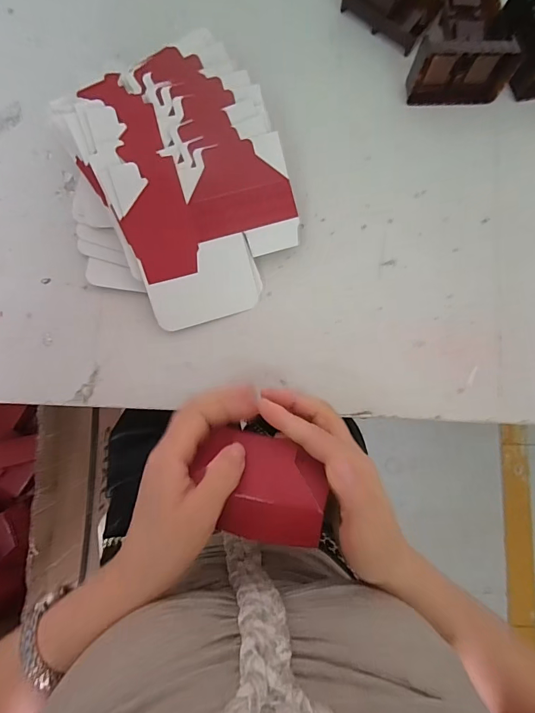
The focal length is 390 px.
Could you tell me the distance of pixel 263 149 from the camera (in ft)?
1.112

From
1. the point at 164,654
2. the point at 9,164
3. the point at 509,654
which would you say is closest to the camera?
the point at 164,654

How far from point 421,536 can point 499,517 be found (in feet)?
0.752

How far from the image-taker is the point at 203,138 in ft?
1.090

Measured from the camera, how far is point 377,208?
378 millimetres

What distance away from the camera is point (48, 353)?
0.362 metres

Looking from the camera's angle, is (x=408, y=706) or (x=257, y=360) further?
(x=257, y=360)

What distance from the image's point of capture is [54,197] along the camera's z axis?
36.9 cm

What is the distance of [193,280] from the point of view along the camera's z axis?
35.1 centimetres

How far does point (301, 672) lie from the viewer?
210 mm

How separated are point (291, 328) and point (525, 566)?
1.121 m

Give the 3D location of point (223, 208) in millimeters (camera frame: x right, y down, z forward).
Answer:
(-39, -133, 344)

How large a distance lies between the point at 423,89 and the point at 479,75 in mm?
54

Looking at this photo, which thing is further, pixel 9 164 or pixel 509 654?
pixel 9 164

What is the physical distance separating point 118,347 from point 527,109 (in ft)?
1.580

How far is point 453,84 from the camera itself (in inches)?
15.06

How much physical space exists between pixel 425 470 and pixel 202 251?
37.27 inches

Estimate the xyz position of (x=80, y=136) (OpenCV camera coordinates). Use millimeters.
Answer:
(-154, -183, 317)

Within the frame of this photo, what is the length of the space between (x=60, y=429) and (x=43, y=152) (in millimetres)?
467

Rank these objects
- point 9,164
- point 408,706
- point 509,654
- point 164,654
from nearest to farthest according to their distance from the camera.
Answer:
point 408,706 → point 164,654 → point 509,654 → point 9,164

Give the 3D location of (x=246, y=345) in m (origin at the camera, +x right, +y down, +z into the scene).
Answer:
(-0.019, -0.012, 0.364)

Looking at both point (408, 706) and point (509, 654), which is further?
point (509, 654)

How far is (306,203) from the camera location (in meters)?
0.377
